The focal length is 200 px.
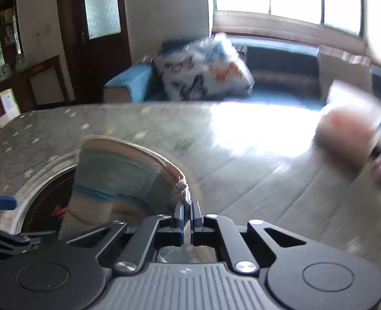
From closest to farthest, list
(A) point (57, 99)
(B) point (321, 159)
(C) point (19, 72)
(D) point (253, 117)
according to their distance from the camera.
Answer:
(B) point (321, 159) → (D) point (253, 117) → (C) point (19, 72) → (A) point (57, 99)

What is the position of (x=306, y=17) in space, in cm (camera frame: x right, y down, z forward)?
(142.4, -165.6, 176.1)

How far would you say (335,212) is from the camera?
20.7 centimetres

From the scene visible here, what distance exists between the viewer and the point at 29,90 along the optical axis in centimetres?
204.6

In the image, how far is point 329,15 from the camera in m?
1.629

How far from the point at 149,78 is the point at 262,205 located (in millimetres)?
1330

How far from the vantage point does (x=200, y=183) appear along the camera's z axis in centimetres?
26.7

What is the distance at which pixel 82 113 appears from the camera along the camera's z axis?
1.584ft

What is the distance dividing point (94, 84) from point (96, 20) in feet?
2.624

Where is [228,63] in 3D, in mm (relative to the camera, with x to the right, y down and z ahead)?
(265, -640, 1315)

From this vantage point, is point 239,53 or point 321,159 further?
point 239,53

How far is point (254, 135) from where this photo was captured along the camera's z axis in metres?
0.357

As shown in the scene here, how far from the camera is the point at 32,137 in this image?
40.5cm

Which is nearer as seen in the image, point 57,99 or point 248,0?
point 248,0

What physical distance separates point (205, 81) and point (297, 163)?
44.50 inches

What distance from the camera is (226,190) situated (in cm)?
25.4

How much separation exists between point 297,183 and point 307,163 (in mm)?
54
